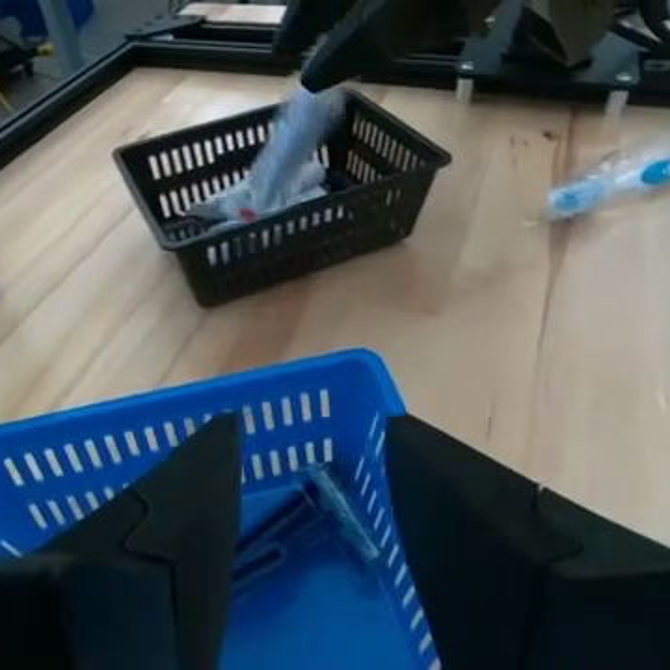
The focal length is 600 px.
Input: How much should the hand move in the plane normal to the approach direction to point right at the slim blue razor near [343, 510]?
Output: 1.9 centimeters right, then 7.5 centimeters down
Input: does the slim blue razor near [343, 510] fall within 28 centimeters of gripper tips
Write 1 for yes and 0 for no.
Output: 1
